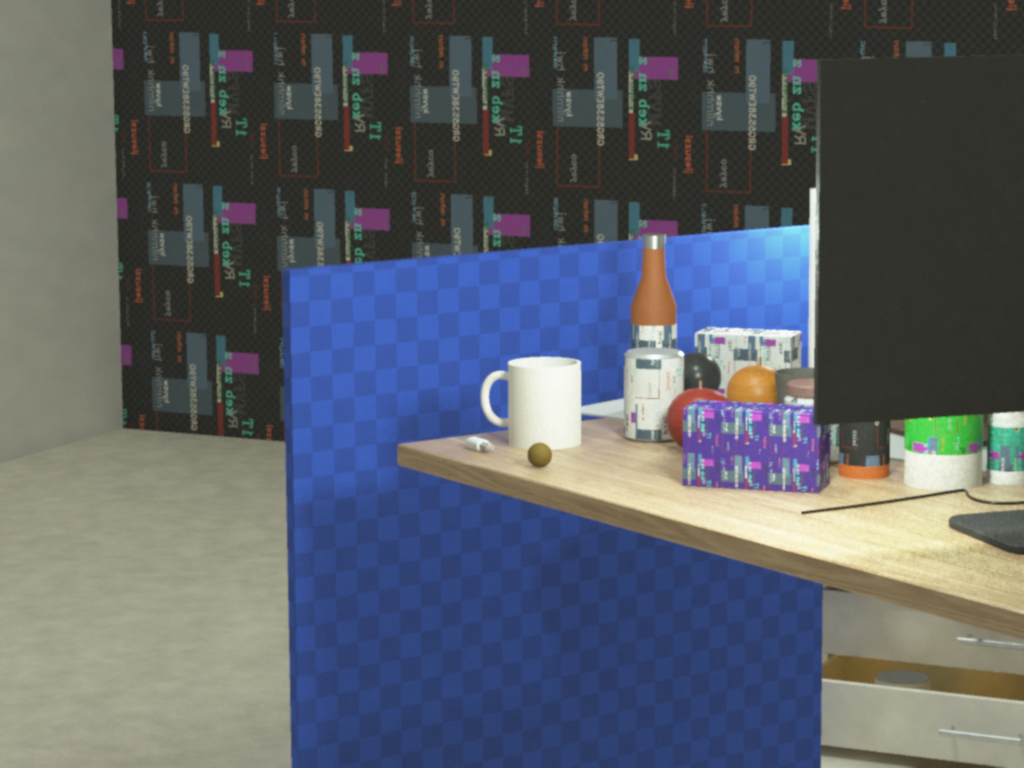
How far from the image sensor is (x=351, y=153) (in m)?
7.049

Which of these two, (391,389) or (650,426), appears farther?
(391,389)

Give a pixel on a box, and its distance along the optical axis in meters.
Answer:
(755,447), 3.249 meters

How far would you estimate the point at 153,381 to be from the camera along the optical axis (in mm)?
7398

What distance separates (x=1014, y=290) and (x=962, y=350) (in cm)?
8.3

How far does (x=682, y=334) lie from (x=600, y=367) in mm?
149

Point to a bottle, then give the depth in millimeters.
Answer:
[1005, 448], 3273 millimeters

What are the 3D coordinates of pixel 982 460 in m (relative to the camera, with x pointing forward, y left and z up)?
(3.413, -0.558, -0.091)

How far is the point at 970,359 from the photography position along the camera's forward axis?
2.947 metres

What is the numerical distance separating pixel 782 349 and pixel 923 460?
637 mm

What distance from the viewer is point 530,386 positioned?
350.8cm

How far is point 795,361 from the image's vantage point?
389.4 centimetres

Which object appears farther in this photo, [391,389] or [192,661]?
[192,661]

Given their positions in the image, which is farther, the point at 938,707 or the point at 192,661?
the point at 192,661

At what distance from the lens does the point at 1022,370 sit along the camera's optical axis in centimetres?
296.8

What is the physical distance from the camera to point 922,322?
9.589 feet

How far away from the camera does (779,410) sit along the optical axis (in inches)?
127.89

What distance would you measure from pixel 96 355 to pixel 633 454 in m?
4.035

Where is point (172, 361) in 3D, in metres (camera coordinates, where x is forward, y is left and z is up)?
(7.364, 0.868, 0.058)
